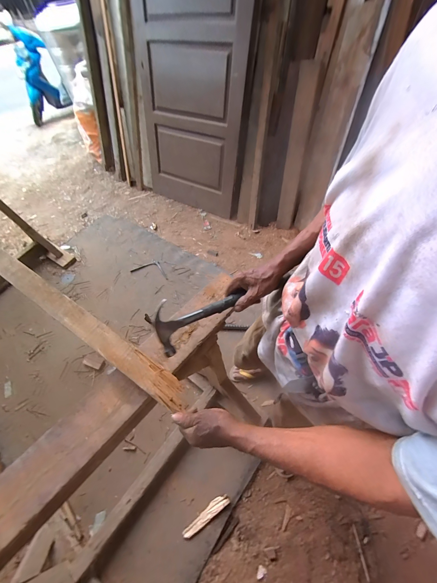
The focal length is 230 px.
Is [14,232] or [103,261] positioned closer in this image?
[103,261]

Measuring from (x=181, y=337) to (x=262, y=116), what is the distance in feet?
4.336

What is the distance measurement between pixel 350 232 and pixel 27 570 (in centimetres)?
126.6

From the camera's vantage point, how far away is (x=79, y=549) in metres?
0.859

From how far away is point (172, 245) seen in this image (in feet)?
5.948

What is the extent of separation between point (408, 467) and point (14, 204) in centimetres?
285.4

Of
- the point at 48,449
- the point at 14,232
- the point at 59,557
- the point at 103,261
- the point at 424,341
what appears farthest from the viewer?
the point at 14,232

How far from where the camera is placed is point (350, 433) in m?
0.326

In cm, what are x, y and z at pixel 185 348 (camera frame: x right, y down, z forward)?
(-8.0, 13.8, 56.1)

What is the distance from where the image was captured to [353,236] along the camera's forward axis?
21.8 centimetres

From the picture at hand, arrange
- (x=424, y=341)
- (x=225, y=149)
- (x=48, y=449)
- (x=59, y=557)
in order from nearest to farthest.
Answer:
1. (x=424, y=341)
2. (x=48, y=449)
3. (x=59, y=557)
4. (x=225, y=149)

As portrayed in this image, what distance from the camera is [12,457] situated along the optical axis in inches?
41.38

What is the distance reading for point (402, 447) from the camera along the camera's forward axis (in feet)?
0.834

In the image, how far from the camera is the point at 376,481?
271 mm

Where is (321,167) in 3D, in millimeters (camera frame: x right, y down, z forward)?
(629, -755, 1409)

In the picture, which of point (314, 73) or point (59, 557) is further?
point (314, 73)

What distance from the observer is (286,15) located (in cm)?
103.2

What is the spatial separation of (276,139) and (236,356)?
1.337 metres

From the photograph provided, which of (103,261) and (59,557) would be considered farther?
(103,261)

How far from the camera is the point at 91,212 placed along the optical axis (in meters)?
2.041

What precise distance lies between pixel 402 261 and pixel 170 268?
159.3 cm

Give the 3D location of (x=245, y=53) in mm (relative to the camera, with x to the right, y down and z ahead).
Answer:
(121, -1069, 1041)

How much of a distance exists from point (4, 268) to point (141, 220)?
1462 mm
